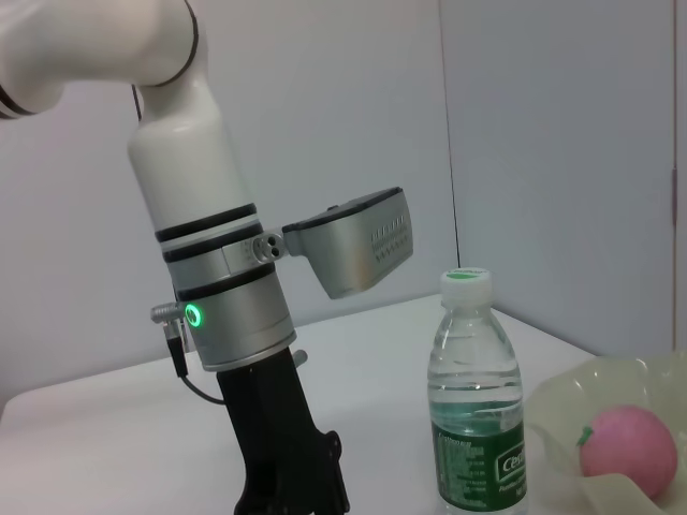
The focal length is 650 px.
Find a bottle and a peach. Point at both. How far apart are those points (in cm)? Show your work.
Bottle: pixel (478, 408), depth: about 40.1 cm
Peach: pixel (628, 452), depth: about 43.3 cm
Gap across the image: about 11.1 cm
Depth gap = 43.3 - 40.1 = 3.2 cm
Total distance = sqrt(gap across the image^2 + depth gap^2) = sqrt(11.1^2 + 3.2^2) = 11.6 cm
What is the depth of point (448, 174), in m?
0.925
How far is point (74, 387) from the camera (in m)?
0.767
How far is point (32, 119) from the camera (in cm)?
72.7
